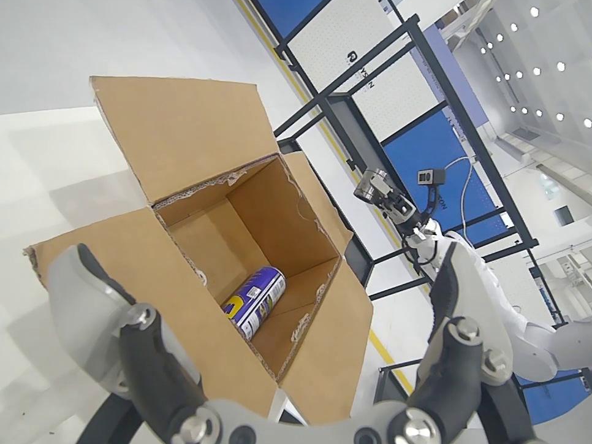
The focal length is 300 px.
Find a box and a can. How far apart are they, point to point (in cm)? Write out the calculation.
Box: at (229, 207), depth ≈ 59.9 cm
Can: at (251, 303), depth ≈ 45.6 cm
Gap across the image ≈ 17.7 cm
Depth gap = 59.9 − 45.6 = 14.3 cm
Straight-line distance = √(gap across the image² + depth gap²) = √(17.7² + 14.3²) = 22.8 cm
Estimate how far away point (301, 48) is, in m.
2.918
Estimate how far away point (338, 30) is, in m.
2.731
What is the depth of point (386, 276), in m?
2.724
